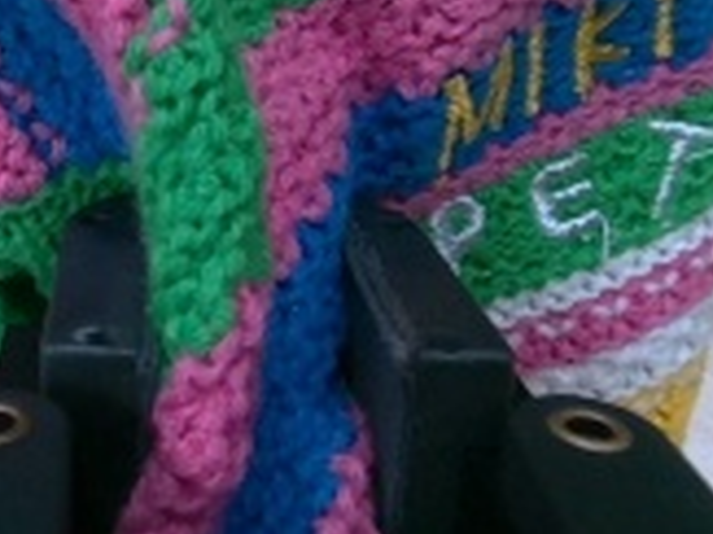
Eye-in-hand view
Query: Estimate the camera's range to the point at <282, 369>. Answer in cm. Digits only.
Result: 8.3
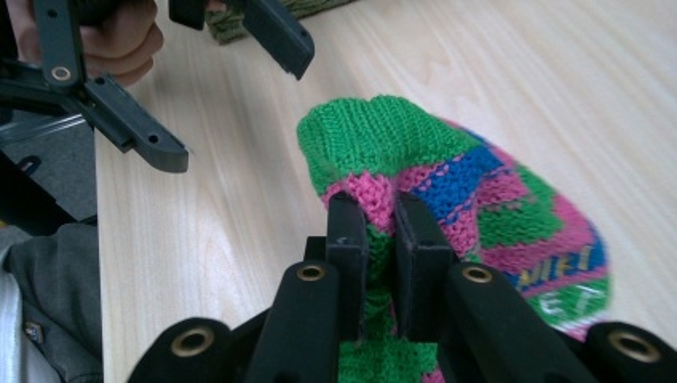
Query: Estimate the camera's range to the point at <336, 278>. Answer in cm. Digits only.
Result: 6.7
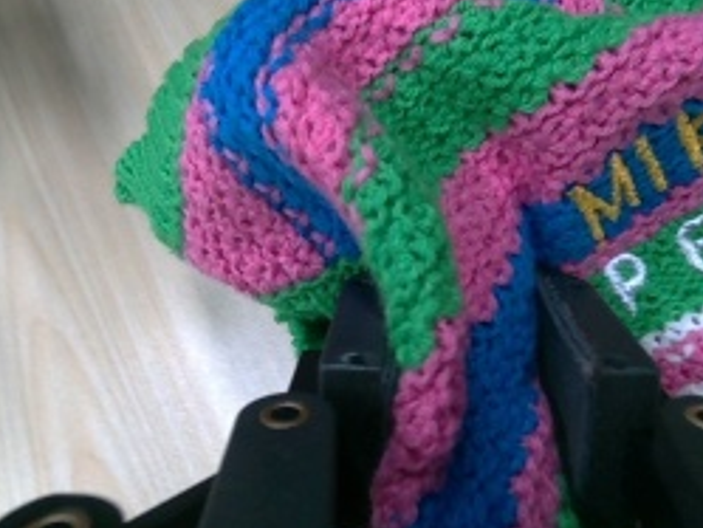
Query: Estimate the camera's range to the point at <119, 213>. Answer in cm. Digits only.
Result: 18.3
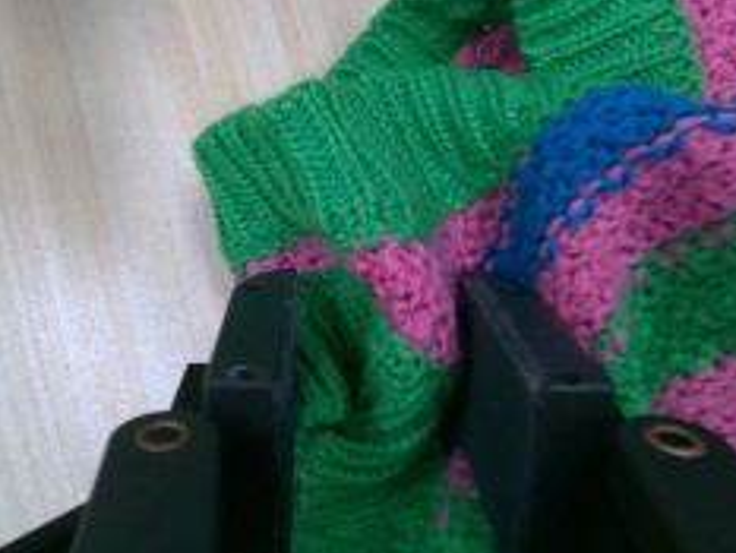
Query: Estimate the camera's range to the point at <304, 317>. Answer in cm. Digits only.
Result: 8.9
